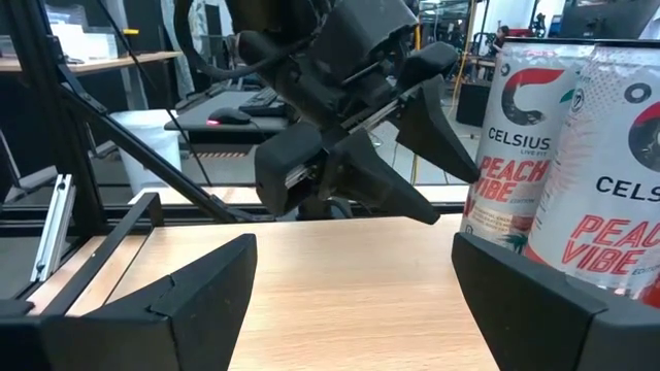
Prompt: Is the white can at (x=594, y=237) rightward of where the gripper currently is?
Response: Yes

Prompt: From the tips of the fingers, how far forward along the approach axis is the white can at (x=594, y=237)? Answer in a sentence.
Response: The approach-axis offset between the TCP and the white can at (x=594, y=237) is 35 millimetres.

